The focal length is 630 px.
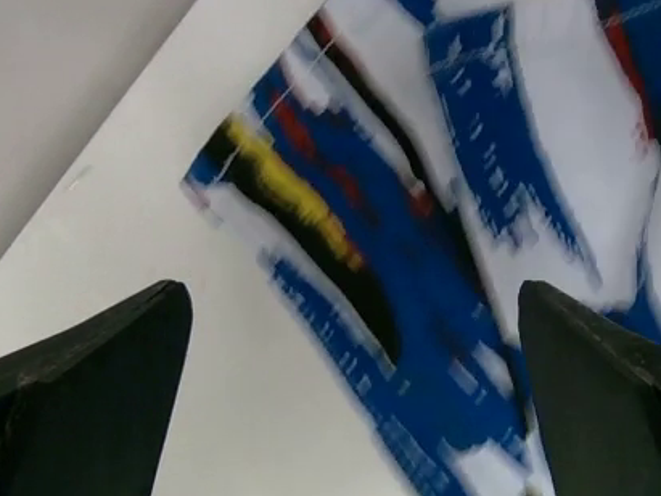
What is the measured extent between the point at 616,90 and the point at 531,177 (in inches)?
1.59

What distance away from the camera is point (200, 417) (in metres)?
0.310

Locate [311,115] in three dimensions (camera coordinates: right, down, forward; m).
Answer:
(-0.008, -0.055, 0.259)

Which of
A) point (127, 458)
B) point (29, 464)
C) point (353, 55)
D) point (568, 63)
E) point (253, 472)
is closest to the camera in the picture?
point (29, 464)

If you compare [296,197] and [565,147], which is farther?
[296,197]

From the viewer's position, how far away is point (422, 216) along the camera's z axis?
0.242 m

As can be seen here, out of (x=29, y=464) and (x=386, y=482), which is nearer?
(x=29, y=464)

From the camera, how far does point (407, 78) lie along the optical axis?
0.237m

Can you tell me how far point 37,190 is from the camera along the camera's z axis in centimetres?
34.9

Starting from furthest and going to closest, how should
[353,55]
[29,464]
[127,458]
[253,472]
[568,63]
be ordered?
1. [253,472]
2. [353,55]
3. [568,63]
4. [127,458]
5. [29,464]

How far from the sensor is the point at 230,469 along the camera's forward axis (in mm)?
304

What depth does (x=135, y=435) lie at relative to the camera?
12.2 cm

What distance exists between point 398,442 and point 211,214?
12.9 centimetres

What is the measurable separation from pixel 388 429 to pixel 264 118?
0.140 metres

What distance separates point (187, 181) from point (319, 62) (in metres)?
0.086

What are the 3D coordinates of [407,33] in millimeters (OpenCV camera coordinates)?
(29, -82, 234)

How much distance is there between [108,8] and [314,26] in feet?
0.316

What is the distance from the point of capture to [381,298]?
25.4 cm

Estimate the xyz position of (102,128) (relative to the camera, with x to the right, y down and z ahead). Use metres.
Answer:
(-0.114, -0.060, 0.320)

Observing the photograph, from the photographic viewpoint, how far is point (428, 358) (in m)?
0.247

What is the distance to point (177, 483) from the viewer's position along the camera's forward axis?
1.057 feet

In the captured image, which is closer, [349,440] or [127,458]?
[127,458]

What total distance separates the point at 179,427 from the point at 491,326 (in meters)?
0.169
